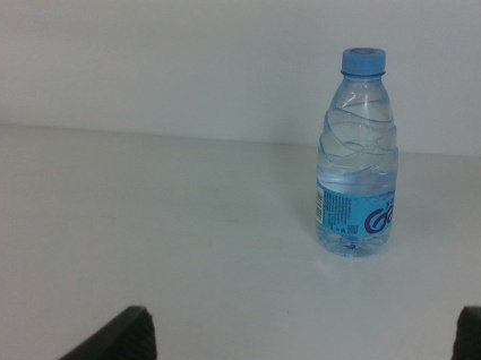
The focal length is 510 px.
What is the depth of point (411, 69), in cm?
58.1
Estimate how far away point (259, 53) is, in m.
0.602
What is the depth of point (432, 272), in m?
0.416
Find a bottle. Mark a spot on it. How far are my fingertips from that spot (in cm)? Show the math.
Where the fingertips would meet: at (308, 340), depth ≈ 11.9 cm
Bottle: at (355, 151), depth ≈ 38.2 cm
Ahead = object depth - fingertip depth = 38.2 - 11.9 = 26.3 cm
Right of the fingertips ≈ 5.0 cm
Down from the fingertips ≈ -7.1 cm
Total distance = √(ahead² + right² + down²) = √(26.3² + 5.0² + (-7.1)²) = 27.7 cm
